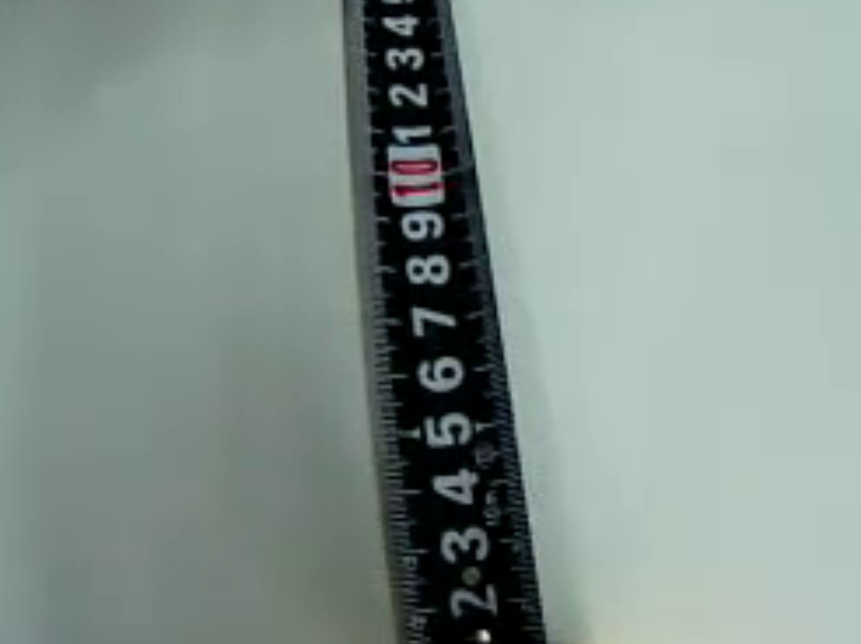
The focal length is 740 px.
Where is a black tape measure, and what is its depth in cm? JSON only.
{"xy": [460, 540], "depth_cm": 11.7}
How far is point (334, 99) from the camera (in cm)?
16.3
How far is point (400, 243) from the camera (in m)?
0.132
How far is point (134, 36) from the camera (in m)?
0.174
